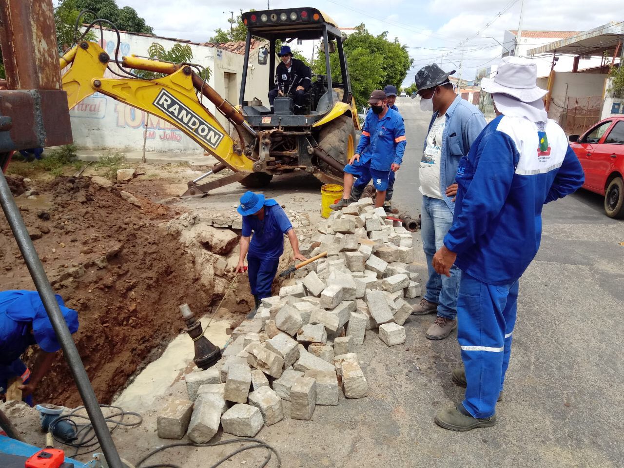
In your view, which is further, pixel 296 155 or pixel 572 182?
pixel 296 155

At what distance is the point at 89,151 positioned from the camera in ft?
43.8

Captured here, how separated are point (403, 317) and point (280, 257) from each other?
236 centimetres

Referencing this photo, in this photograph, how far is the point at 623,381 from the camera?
321 cm

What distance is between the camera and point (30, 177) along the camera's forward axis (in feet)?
33.8

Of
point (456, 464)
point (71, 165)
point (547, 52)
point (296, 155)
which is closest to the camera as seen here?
point (456, 464)

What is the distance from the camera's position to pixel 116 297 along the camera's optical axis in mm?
5539

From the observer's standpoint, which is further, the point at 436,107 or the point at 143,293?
the point at 143,293

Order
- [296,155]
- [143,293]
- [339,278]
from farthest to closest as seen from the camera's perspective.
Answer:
[296,155] → [143,293] → [339,278]

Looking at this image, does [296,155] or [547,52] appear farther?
[547,52]

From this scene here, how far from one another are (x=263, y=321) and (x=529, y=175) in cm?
253

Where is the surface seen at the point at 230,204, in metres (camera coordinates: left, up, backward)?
(1.44, 0.53, -7.77)

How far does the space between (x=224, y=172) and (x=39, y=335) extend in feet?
28.8

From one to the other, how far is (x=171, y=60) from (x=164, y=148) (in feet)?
9.88

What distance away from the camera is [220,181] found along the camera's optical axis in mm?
8289

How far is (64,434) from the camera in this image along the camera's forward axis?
285cm

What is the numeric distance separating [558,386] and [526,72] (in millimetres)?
2193

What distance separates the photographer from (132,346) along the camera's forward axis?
5367mm

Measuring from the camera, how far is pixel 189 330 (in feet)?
11.9

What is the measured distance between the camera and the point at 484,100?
30.9 metres

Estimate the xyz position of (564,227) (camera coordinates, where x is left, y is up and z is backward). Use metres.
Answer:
(-4.05, 0.10, -7.05)

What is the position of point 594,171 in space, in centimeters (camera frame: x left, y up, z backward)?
(-526, 117, -817)

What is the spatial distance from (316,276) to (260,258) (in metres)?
1.24
